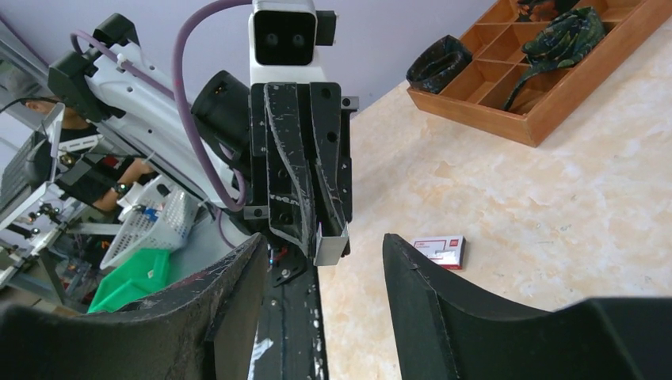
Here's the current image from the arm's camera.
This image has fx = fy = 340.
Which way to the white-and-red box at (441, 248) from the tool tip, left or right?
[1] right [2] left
[1] right
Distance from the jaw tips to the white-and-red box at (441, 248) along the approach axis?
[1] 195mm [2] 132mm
[2] 132mm
